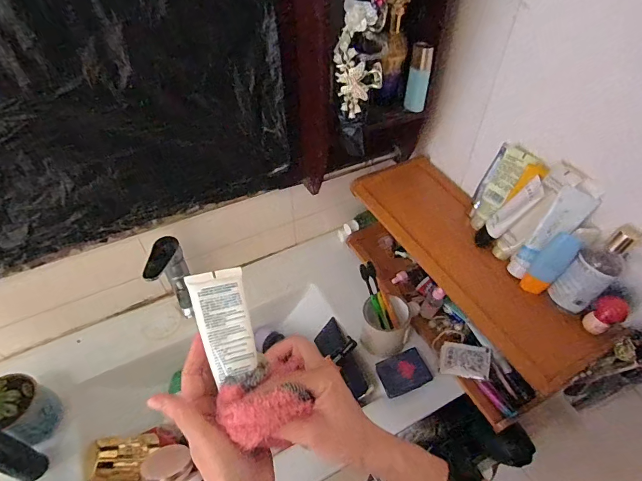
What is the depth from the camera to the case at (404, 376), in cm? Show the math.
Edges: (381, 383), (425, 362)
Physical span across the view ≈ 8.7 cm
Apparent span = √((425 − 381)² + (383 − 362)²) = 49 px
Focal length ≈ 380 px
Depth = focal length × physical span / apparent span = 380 × 8.7 / 49 = 67.5 cm
